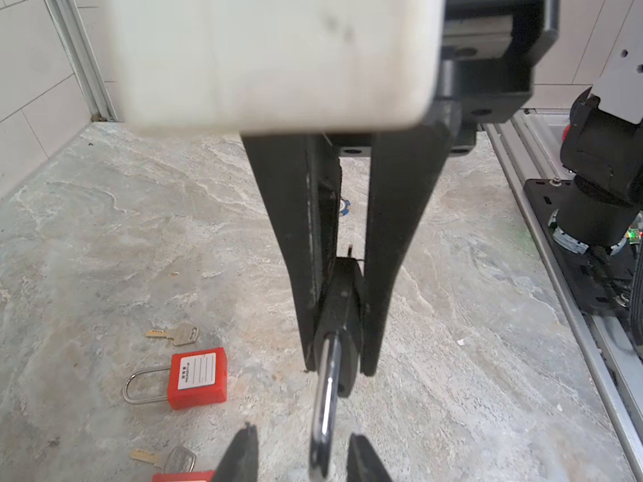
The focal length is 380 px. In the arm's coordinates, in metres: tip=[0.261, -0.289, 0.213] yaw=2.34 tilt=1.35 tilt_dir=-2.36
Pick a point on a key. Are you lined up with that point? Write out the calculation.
Key: at (184, 336)
Spot straight below the gripper: (294, 447)
Error right in the image ≈ -0.124 m
Error up in the image ≈ 0.184 m
Image right, in the arm's axes = (cos(yaw), sin(yaw)) = (cos(2.34), sin(2.34)) = (-0.696, 0.718)
Image up, in the arm's axes = (-sin(yaw), cos(yaw)) = (-0.718, -0.696)
Move = error right * image right + error up * image up = -0.124 * (-0.696, 0.718) + 0.184 * (-0.718, -0.696) = (-0.046, -0.217) m
Target = tip + move = (0.261, -0.289) + (-0.046, -0.217) = (0.215, -0.506) m
Length of the move = sqrt((-0.046)^2 + (-0.217)^2) = 0.222 m
Lined up (within 0.02 m)? 0.222 >= 0.02, so no
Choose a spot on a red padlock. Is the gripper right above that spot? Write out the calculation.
Red padlock: at (199, 368)
Spot straight below the gripper: (294, 447)
Error right in the image ≈ -0.096 m
Error up in the image ≈ 0.138 m
Image right, in the arm's axes = (cos(yaw), sin(yaw)) = (cos(2.34), sin(2.34)) = (-0.696, 0.718)
Image up, in the arm's axes = (-sin(yaw), cos(yaw)) = (-0.718, -0.696)
Move = error right * image right + error up * image up = -0.096 * (-0.696, 0.718) + 0.138 * (-0.718, -0.696) = (-0.032, -0.165) m
Target = tip + move = (0.261, -0.289) + (-0.032, -0.165) = (0.229, -0.454) m
Length of the move = sqrt((-0.032)^2 + (-0.165)^2) = 0.168 m
Lined up (within 0.02 m)? 0.168 >= 0.02, so no
